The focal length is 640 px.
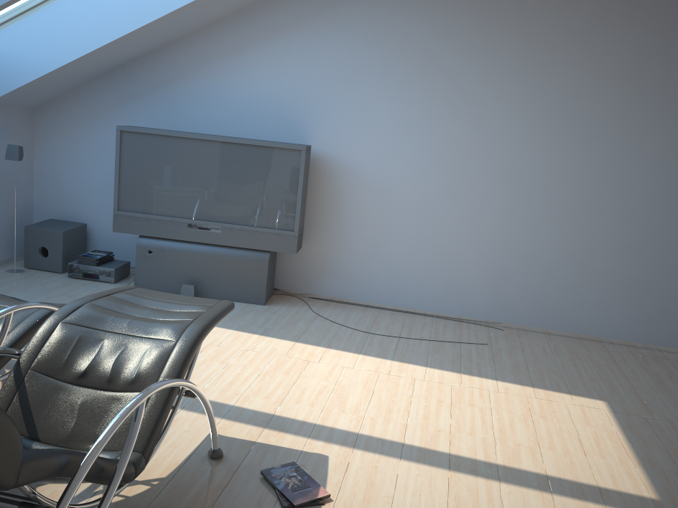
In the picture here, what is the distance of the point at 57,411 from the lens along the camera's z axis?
101 inches

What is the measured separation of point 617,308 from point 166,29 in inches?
183

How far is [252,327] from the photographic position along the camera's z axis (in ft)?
16.7

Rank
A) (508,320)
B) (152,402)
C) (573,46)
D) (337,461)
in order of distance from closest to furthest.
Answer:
(152,402) < (337,461) < (573,46) < (508,320)

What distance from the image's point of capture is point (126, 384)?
2618 millimetres

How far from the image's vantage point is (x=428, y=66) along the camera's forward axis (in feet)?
18.2

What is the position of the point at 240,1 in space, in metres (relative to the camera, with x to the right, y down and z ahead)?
(-0.87, -2.21, 5.56)

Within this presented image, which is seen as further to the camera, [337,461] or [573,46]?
[573,46]

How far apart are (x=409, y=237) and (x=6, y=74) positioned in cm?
382

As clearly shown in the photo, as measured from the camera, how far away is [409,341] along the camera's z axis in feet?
16.9

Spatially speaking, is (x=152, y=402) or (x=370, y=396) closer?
(x=152, y=402)

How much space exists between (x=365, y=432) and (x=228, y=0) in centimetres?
383

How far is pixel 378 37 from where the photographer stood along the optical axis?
5.57 m

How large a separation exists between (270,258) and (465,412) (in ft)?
8.01

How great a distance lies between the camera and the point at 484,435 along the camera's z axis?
3.66 m

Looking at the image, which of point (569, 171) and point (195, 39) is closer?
point (569, 171)

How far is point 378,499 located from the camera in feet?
9.59

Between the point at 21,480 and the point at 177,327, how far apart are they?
122 cm

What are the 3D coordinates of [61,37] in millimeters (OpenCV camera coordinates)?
(-2350, -1833, 5386)

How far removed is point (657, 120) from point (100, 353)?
4.72 metres

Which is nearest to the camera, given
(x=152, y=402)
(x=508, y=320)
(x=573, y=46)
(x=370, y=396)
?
(x=152, y=402)

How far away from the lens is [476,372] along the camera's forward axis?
15.2 feet

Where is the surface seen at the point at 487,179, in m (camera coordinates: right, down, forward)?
(1.31, -0.66, 5.62)
